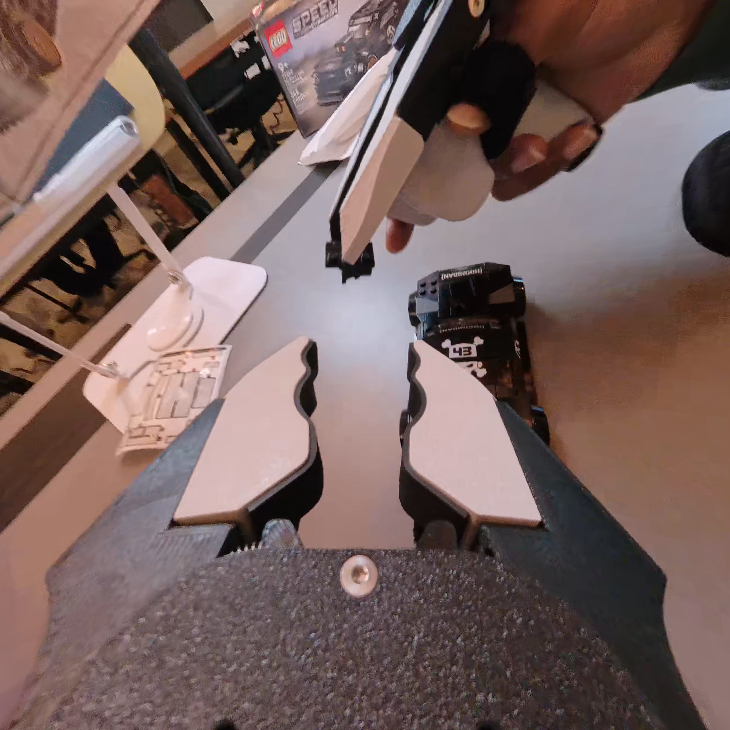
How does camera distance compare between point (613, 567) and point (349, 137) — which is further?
point (349, 137)

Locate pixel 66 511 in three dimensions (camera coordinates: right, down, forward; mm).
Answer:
(-275, 135, 282)

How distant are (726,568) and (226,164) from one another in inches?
27.96

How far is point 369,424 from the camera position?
221 mm

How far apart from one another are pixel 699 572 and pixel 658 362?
4.08 inches

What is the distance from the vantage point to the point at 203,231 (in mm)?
488

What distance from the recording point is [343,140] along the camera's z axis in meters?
0.416

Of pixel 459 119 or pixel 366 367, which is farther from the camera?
pixel 366 367

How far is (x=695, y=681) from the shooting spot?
0.386ft

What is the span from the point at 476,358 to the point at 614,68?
14.2 centimetres

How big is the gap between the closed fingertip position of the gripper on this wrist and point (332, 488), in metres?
0.114

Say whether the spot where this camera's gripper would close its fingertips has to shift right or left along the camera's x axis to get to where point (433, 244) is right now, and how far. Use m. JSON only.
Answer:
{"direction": "right", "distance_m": 0.066}

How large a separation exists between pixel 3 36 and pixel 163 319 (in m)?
0.246

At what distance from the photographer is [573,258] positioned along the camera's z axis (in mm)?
230

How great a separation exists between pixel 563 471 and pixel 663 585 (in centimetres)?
12.0

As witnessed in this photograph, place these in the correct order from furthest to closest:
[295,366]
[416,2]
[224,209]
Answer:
[224,209] → [416,2] → [295,366]

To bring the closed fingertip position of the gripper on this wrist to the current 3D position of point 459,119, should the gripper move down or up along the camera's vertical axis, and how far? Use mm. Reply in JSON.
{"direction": "up", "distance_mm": 80}

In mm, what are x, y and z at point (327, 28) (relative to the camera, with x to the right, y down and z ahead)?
(-53, -473, 431)

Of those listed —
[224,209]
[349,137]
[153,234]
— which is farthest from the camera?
[224,209]

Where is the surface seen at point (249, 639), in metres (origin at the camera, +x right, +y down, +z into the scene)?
(-0.016, 0.038, 0.042)

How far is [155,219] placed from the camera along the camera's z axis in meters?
2.618

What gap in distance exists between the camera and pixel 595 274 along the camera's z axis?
217 millimetres

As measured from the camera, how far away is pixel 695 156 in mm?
224

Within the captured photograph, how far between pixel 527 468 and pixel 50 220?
32.4 cm

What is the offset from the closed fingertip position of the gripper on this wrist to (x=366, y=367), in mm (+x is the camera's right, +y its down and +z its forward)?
(3, 11, 103)

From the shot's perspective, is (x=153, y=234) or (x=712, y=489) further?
(x=153, y=234)

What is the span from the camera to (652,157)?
0.822ft
